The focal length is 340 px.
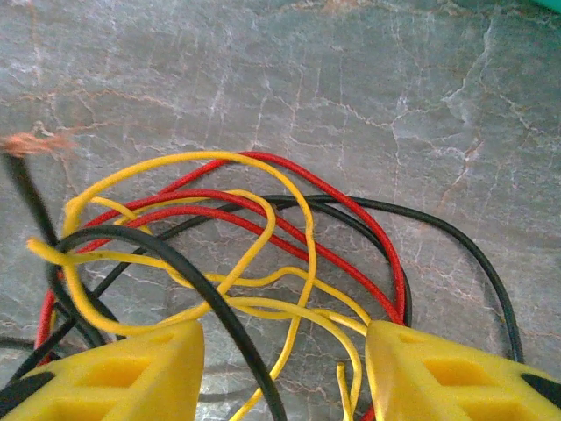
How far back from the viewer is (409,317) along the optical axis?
0.131m

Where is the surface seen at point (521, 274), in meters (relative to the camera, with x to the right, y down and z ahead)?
(0.090, 0.025, 0.128)

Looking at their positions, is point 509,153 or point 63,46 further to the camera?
point 63,46

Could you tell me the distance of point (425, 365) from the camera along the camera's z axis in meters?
0.068

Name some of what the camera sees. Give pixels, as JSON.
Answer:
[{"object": "cables", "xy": [263, 237]}]

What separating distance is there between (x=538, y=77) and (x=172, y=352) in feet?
0.527

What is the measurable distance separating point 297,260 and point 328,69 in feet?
0.267

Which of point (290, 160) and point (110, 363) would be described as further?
point (290, 160)

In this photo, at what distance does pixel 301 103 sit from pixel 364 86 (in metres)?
0.027

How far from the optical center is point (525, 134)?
13.2 centimetres

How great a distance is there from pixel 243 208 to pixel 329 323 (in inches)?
2.26

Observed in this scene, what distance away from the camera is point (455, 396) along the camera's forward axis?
0.189 ft

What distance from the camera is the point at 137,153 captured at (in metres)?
0.154

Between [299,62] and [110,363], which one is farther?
[299,62]

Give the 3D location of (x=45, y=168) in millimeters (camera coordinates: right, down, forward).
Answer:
(-112, -18, 160)

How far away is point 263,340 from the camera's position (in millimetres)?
139

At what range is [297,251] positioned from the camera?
13.7 centimetres

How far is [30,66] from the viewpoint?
16.6 cm
